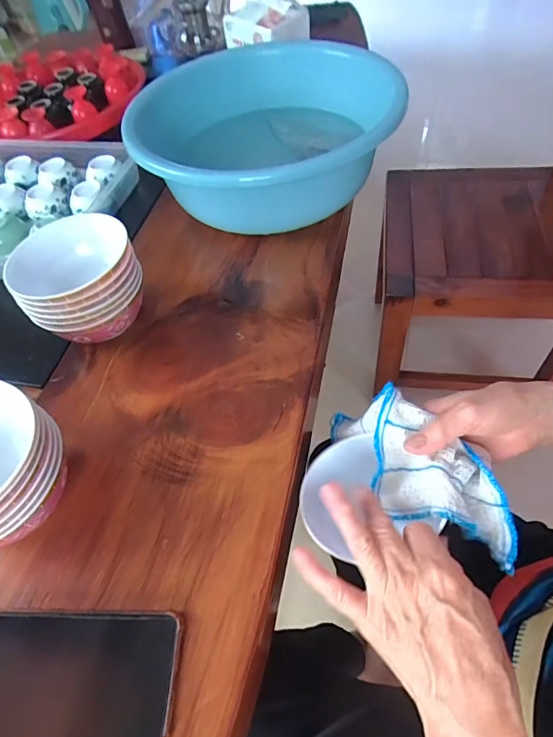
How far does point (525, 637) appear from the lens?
336mm

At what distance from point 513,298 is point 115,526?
2.572 ft

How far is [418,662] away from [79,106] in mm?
878

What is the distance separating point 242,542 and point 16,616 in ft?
0.531

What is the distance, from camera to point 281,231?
0.512m

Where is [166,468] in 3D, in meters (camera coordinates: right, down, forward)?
(-0.092, 0.083, 0.369)

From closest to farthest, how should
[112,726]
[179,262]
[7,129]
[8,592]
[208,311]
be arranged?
[112,726], [8,592], [208,311], [179,262], [7,129]

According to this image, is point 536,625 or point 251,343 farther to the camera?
point 251,343

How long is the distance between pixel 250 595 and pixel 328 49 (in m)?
0.613

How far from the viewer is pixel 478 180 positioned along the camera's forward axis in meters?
0.990

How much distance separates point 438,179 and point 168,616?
1.026 meters

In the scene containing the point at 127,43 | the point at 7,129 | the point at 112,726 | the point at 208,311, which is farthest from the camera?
the point at 127,43

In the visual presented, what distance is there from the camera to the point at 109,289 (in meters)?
0.396

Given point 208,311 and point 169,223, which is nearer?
point 208,311

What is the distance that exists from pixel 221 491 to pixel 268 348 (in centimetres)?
14.6

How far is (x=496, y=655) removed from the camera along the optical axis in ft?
0.796

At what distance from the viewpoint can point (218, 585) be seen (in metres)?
0.310

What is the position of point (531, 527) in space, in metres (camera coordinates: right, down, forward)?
(0.294, 0.184, 0.514)

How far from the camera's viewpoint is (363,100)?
56.2cm

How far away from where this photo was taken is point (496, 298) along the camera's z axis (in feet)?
2.717

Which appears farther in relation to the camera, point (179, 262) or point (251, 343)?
point (179, 262)

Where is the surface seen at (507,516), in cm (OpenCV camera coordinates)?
(16.5, 10.6, 31.9)

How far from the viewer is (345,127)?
0.599m
